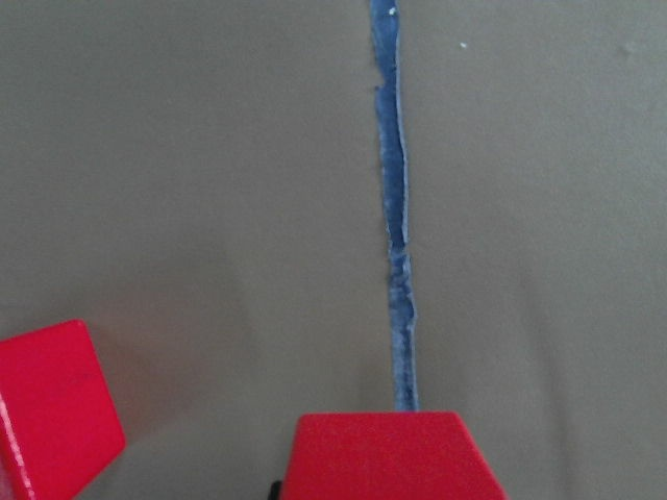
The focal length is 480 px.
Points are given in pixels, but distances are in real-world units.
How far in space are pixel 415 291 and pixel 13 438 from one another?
0.124 meters

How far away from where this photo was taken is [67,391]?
0.148 meters

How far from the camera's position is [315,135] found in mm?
168

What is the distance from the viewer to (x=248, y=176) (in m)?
0.169

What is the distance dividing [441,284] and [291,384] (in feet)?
0.208

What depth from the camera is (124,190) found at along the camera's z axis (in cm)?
17.0

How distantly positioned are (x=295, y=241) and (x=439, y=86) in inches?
2.88

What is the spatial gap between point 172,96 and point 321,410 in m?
0.123

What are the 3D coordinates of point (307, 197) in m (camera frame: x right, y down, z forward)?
(-0.009, -0.018, 0.169)

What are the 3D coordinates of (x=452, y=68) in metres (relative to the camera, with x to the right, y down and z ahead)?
(0.041, -0.062, 0.167)

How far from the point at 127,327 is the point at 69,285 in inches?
1.01

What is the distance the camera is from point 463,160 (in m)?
0.167

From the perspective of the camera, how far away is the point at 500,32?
0.166 m

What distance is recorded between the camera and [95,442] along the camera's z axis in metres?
0.153

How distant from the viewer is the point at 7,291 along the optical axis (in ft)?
0.564

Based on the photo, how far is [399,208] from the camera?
168 mm

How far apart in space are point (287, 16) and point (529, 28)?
0.084 meters

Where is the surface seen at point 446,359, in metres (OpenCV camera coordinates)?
(0.039, 0.039, 0.169)
